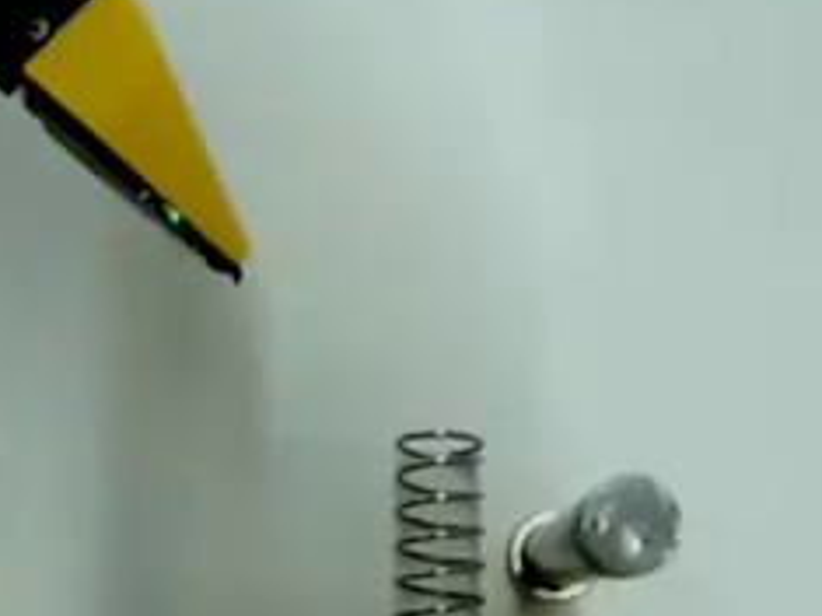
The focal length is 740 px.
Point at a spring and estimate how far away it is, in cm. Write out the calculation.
Position in the image: (442, 498)
Opposite edges: (398, 576), (482, 578)
Span in the image = √((482 - 398)² + (578 - 576)²) = 84 px
True span ≈ 1.5 cm
Depth = focal length × true span / span in the image = 740 × 1.5 / 84 = 13.2 cm
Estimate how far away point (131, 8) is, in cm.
9.8
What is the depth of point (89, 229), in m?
0.158
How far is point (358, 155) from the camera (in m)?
0.164
